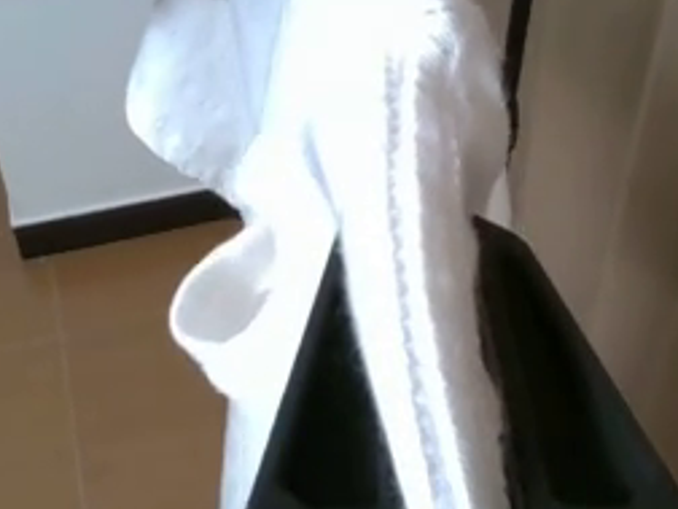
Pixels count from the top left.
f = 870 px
Can you measure point <192, 461> to point <95, 475> in metres? Round it.
0.2m

distance camera point <103, 300>
Give it in metres. Round it.
1.9m

Depth of point <95, 475> from the viewer in metres? Round it.
1.6m

Can you tell how far point <36, 340> is from the camera in metres? Round it.
1.8m

